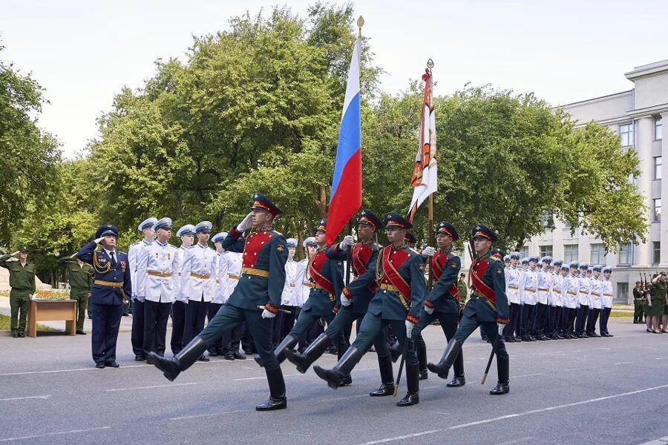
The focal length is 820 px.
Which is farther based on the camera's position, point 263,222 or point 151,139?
point 151,139

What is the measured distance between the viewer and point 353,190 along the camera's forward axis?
398 inches

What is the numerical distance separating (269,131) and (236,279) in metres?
20.2

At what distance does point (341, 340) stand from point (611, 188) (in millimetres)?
35466

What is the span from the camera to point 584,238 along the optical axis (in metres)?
66.6

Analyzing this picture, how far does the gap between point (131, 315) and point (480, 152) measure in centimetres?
1416

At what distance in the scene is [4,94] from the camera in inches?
969

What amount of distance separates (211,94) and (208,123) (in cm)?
130

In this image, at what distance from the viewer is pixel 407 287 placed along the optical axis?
358 inches

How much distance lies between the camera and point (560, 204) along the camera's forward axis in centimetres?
3619

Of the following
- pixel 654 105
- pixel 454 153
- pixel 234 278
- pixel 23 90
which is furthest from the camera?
pixel 654 105

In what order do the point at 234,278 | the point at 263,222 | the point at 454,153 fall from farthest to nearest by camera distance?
1. the point at 454,153
2. the point at 234,278
3. the point at 263,222

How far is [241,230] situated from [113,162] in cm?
2532

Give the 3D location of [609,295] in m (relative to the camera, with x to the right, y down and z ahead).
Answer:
(8.23, 2.18, 24.59)

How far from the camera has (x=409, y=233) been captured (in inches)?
390

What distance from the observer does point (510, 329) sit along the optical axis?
20688 millimetres

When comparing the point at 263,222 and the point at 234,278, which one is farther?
the point at 234,278

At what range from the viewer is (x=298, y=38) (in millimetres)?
36719

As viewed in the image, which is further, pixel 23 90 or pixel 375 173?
pixel 375 173

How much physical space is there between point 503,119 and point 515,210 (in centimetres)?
369

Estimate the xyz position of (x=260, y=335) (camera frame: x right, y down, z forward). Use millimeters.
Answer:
(-748, 1158, 8430)

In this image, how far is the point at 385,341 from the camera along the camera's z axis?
9.66 metres

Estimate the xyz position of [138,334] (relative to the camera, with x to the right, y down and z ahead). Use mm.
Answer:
(-3098, 1781, 13055)
